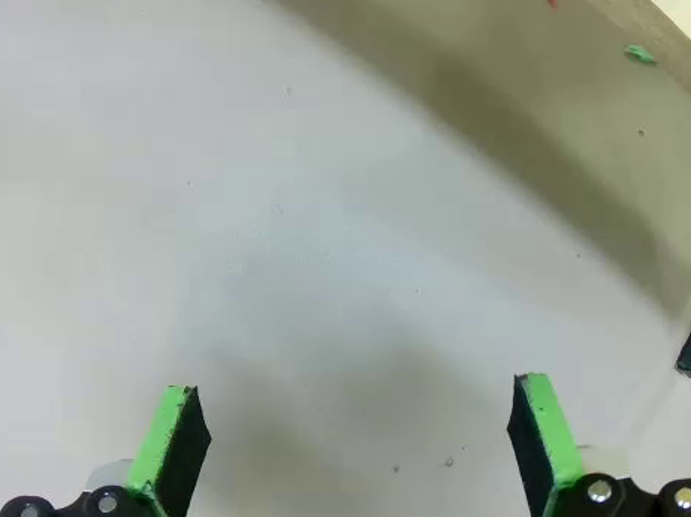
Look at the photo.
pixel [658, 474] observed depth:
10.2 inches.
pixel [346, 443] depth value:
9.6 inches.
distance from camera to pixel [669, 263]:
10.5 inches.
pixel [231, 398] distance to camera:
9.4 inches.
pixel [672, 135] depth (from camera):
10.8 inches.
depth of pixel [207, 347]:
9.4 inches.
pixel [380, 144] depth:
10.0 inches.
